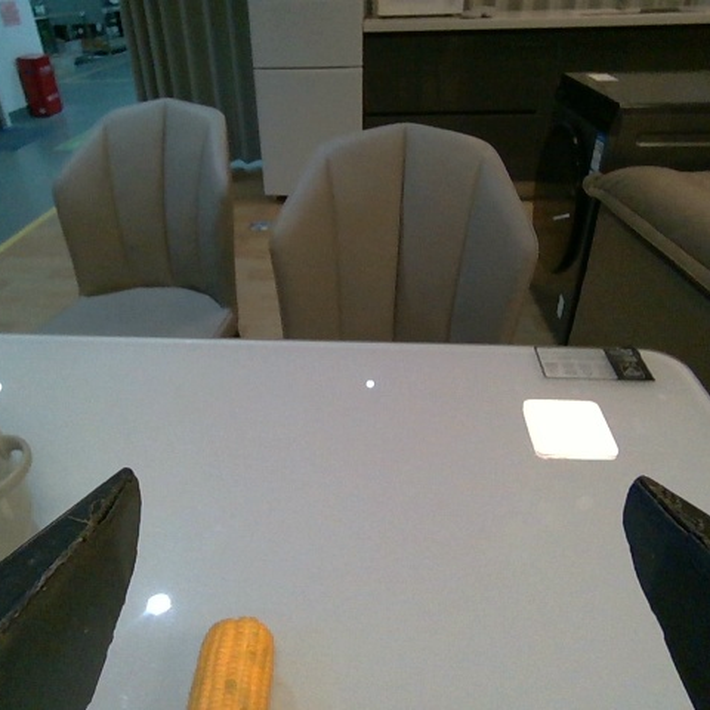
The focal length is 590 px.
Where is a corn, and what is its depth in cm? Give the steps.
Position in the image: (232, 667)
Edge pixels: (197, 663), (274, 663)
Apparent span = 274 - 197 = 77 px
Real span ≈ 5.0 cm
Distance from the camera = focal length · real span / apparent span = 590 · 5.0 / 77 = 38.3 cm
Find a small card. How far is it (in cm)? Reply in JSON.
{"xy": [596, 364], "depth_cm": 78.1}
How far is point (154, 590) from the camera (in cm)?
48.8
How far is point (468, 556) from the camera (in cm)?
52.4
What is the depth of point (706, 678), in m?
0.082
